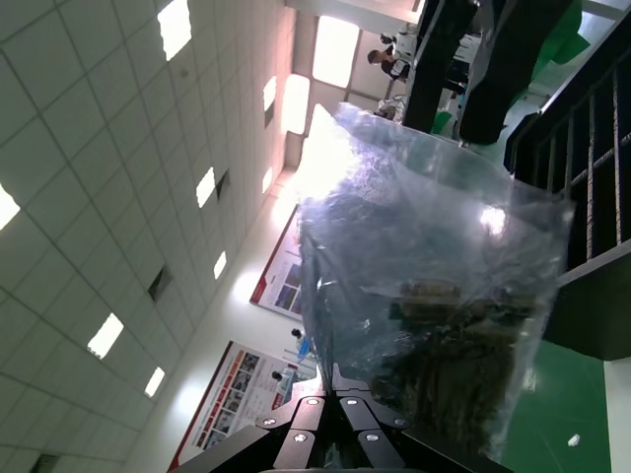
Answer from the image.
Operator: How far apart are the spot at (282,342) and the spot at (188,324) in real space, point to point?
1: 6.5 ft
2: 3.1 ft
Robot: 1
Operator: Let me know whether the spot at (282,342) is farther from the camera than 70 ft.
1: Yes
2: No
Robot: 2
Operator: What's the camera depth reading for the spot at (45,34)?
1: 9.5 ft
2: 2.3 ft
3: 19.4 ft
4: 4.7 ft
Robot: 1
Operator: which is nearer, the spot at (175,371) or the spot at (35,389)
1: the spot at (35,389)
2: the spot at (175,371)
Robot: 1
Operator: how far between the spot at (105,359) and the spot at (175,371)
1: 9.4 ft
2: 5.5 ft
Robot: 1
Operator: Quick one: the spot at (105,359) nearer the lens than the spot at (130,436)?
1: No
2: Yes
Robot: 2
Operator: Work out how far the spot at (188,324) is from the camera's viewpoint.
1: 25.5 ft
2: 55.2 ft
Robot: 1
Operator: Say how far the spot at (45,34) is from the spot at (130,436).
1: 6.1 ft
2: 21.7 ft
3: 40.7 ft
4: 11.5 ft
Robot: 2
